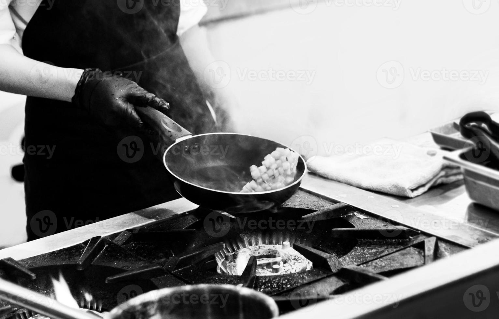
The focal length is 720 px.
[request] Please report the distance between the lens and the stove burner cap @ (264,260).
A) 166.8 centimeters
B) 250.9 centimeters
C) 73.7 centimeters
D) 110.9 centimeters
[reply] D
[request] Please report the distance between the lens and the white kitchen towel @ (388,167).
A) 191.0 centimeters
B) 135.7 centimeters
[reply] B
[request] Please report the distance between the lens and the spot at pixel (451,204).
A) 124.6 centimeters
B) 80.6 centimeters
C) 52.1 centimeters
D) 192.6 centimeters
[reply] A
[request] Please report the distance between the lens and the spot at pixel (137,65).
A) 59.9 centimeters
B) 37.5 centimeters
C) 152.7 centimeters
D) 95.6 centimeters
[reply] C
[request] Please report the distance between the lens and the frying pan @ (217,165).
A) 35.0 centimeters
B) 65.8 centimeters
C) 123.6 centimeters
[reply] C
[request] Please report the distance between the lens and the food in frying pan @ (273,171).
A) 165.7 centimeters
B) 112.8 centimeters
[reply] B
